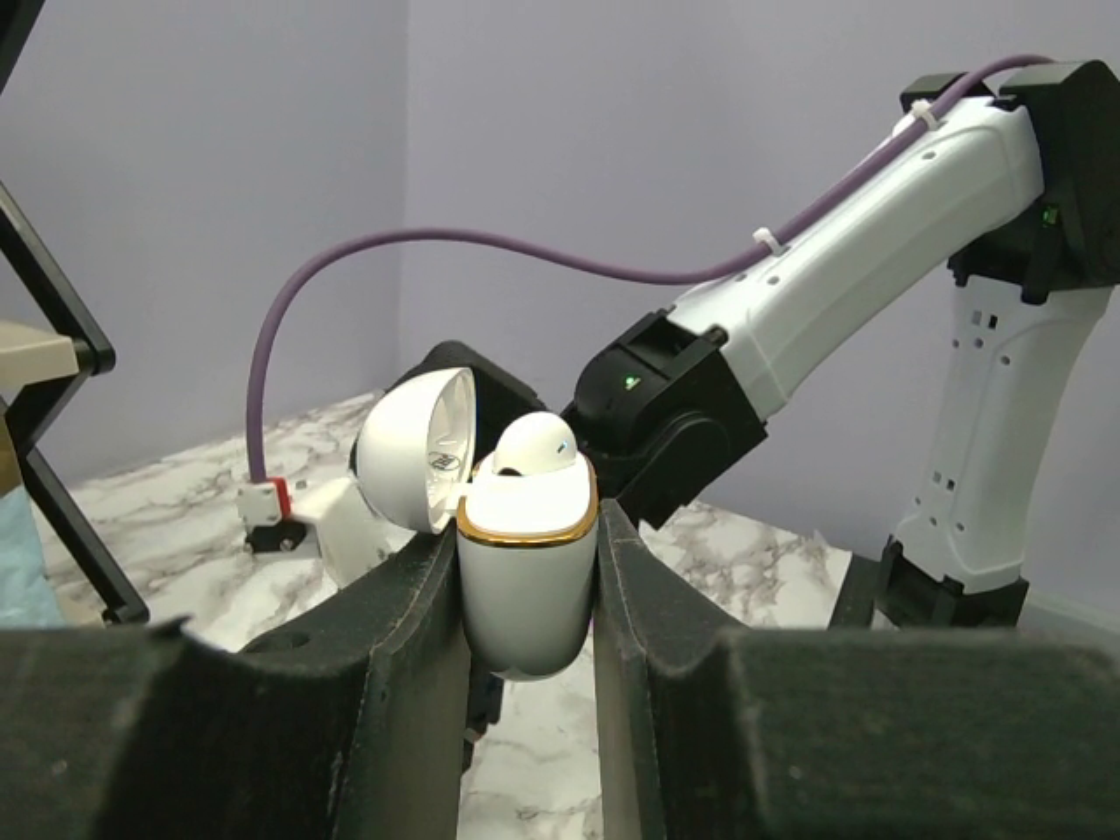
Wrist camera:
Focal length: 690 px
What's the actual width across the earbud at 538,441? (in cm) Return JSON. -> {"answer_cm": 1.5}
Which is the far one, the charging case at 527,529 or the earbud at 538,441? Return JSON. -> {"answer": "earbud"}
